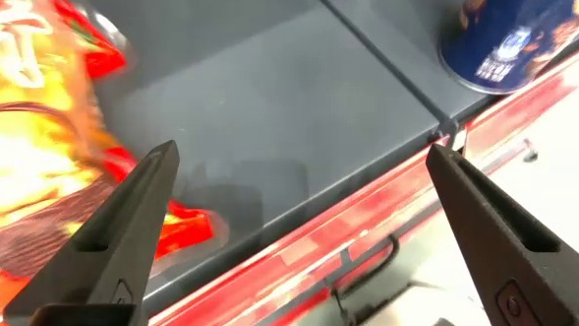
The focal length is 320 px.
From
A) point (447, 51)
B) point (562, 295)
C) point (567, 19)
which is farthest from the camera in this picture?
point (447, 51)

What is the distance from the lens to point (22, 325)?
0.202 feet

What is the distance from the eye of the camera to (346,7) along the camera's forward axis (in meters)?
0.25

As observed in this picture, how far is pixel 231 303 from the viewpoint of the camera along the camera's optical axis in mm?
169

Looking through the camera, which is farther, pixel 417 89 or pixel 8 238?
pixel 417 89

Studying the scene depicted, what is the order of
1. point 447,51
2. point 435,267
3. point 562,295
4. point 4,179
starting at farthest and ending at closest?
point 435,267
point 447,51
point 4,179
point 562,295

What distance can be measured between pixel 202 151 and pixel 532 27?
18.7 centimetres

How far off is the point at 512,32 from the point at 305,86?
0.12 m

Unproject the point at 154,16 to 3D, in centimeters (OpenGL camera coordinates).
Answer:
(-10.2, 11.1, -24.4)

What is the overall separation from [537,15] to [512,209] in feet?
0.41

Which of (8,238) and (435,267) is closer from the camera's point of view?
(8,238)

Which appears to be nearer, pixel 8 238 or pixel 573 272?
pixel 573 272

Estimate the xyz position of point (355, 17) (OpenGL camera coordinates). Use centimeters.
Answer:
(4.9, 10.9, -24.6)

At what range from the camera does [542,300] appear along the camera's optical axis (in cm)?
7.6

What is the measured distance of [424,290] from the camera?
33.67 inches

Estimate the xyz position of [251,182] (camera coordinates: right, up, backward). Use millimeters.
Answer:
(-22, -12, -185)

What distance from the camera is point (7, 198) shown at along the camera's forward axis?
11.9 centimetres

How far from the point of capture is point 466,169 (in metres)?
0.11

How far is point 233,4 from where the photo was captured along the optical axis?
251mm

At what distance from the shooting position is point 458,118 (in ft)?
0.69

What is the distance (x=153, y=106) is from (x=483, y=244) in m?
0.19

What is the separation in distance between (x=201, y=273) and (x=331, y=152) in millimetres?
99

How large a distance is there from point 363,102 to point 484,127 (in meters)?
0.08
